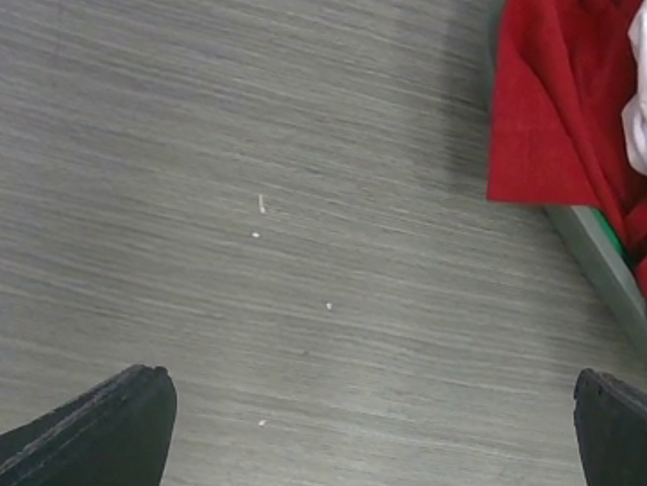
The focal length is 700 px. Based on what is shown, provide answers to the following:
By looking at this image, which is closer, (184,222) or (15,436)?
(15,436)

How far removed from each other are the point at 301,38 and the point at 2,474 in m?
0.358

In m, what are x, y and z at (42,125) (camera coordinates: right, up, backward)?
(-0.146, 0.060, -0.387)

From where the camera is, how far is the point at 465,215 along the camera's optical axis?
40.9 cm

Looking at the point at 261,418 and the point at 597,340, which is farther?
the point at 597,340

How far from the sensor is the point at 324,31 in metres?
0.417

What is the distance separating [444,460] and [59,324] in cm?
21.8

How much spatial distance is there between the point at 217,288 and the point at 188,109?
100mm

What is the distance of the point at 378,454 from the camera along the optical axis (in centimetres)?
37.8

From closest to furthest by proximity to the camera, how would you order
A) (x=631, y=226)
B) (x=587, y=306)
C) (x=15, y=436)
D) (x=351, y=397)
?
1. (x=15, y=436)
2. (x=631, y=226)
3. (x=351, y=397)
4. (x=587, y=306)

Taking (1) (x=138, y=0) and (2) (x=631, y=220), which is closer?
(2) (x=631, y=220)

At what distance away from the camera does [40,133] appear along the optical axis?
0.386 m

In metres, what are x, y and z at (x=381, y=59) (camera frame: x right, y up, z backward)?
(0.035, 0.107, -0.419)

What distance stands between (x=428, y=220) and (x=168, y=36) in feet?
0.578

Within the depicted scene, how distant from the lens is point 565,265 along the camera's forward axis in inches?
16.22

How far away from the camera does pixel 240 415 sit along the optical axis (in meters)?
0.373

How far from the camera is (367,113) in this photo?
412 millimetres

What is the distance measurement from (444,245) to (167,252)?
0.506ft

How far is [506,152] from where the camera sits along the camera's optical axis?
0.347 m

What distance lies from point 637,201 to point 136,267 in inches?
10.73

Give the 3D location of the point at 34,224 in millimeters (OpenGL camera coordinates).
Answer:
(-148, 9, -377)

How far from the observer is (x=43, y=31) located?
39.6cm

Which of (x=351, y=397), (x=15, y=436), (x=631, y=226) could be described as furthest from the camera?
(x=351, y=397)
